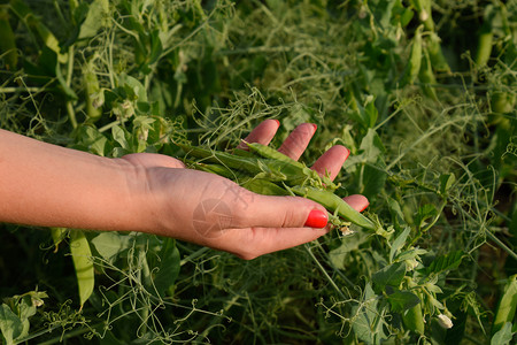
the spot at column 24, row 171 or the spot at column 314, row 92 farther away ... spot at column 314, row 92
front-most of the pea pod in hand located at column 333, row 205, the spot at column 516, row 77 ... pea pod in hand located at column 333, row 205
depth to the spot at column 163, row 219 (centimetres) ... 64
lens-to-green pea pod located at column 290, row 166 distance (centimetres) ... 68
